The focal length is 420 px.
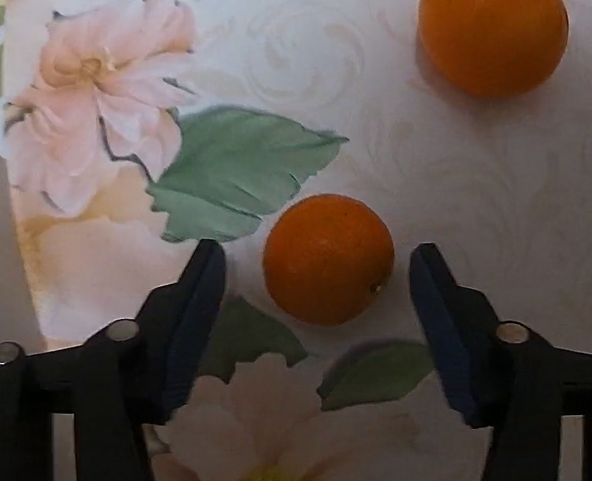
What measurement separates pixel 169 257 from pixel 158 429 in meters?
0.062

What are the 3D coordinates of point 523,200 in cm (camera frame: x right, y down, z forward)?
(8.3, -1.2, 13.9)

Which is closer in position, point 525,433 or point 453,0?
point 525,433

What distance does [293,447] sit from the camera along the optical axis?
0.130m

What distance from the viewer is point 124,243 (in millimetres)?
141

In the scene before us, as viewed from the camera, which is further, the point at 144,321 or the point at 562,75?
the point at 562,75

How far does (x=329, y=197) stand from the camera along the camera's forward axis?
0.116 m

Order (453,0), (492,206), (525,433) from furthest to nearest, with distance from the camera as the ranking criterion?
(492,206) → (453,0) → (525,433)

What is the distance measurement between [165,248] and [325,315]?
0.199 ft

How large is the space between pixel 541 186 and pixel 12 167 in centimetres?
20.5

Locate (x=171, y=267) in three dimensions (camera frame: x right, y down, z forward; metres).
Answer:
(-0.042, 0.010, 0.139)

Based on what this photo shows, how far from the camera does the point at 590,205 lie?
138 mm

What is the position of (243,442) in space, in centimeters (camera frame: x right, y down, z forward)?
(-1.8, 6.9, 13.1)

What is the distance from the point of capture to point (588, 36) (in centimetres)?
14.9

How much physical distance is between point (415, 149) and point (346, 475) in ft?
0.385

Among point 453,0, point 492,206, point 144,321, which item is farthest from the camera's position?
point 492,206

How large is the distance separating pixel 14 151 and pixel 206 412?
0.400 ft

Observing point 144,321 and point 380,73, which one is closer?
point 144,321

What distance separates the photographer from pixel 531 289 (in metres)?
0.134

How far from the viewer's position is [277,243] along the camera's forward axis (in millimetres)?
111

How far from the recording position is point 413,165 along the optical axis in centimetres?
14.3

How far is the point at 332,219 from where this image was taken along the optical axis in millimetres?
109

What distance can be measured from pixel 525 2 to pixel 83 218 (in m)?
0.171
